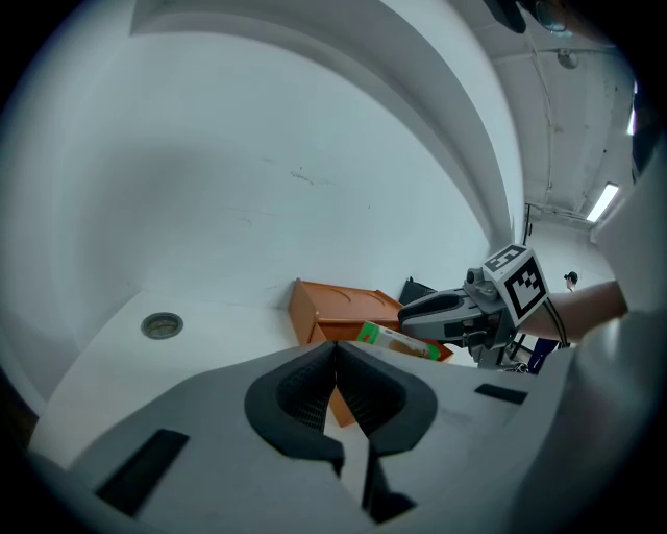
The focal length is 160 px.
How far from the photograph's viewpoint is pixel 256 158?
215 millimetres

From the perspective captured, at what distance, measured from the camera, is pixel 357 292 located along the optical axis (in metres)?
0.384

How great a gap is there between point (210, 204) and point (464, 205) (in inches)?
34.06

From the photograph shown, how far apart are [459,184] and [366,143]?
18.81 inches

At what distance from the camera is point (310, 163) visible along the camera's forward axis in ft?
0.844

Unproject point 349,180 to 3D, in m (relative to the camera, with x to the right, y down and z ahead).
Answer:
(0.033, -0.180, 0.303)

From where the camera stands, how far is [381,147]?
307mm

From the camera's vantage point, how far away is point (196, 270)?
0.225m

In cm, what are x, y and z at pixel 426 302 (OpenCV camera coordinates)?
(14.6, 5.6, 22.3)

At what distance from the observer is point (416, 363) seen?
0.225 ft

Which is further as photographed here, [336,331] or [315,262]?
[315,262]

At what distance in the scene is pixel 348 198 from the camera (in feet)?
1.039

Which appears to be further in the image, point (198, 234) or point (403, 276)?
point (403, 276)

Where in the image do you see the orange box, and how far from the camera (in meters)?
(339,311), 0.260 meters

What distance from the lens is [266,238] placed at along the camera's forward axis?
269 millimetres

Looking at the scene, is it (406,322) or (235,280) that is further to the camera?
(235,280)

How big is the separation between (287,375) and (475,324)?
208mm

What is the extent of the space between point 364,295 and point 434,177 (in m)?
0.434
